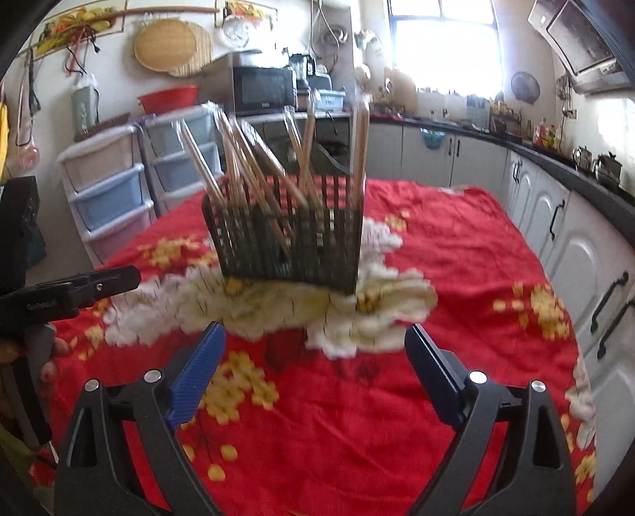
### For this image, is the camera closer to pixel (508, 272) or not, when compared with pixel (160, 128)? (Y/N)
Y

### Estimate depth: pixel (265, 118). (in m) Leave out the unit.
1.056

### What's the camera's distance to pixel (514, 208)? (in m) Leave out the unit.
0.955

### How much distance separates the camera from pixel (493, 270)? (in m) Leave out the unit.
0.275

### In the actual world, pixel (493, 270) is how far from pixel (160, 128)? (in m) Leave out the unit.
1.083

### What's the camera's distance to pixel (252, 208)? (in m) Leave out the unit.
0.239

